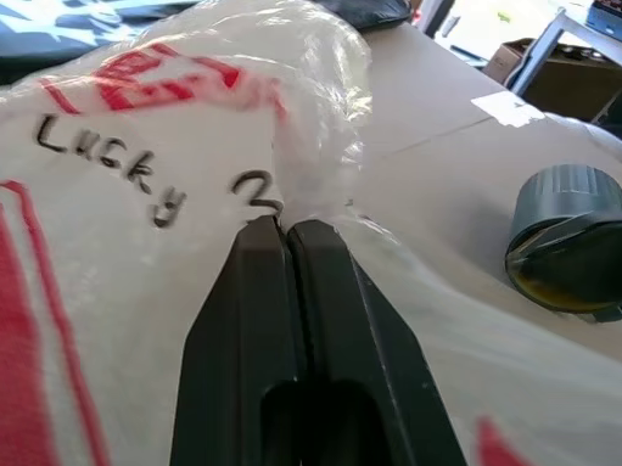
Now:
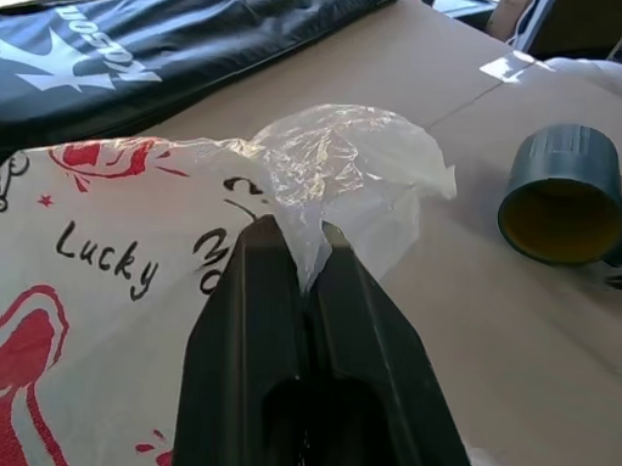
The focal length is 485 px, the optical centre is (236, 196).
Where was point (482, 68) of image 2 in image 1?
[474, 101]
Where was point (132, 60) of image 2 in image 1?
[120, 23]
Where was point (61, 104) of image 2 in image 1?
[35, 49]
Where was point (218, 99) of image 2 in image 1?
hidden
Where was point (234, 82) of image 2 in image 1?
hidden
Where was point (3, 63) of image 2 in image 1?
out of view
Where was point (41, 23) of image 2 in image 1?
out of view
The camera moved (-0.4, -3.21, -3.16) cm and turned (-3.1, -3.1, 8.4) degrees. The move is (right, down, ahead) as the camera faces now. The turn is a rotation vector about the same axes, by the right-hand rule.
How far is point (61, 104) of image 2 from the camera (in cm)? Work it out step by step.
In image 1: (35, 49)
Lens distortion: small
With the camera's turn undone = (35, 49) rotated by (3.1, 3.1, -8.4) degrees = (41, 53)
Parallax in y = 53 - 104 = -51 px
Pixels from centre = 53 - 196 = -143 px
Depth = (focal length * move down - pixels from centre * move ahead) / parallax = (485 * (-3.21) - (-143) * (-3.16)) / (-51) = (-1556.85 - 451.88) / (-51) = -2008.73 / (-51) = 39.4 cm
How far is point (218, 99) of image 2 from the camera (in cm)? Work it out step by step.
In image 1: hidden, so can't triangulate
Estimated depth ≈ 46.8 cm
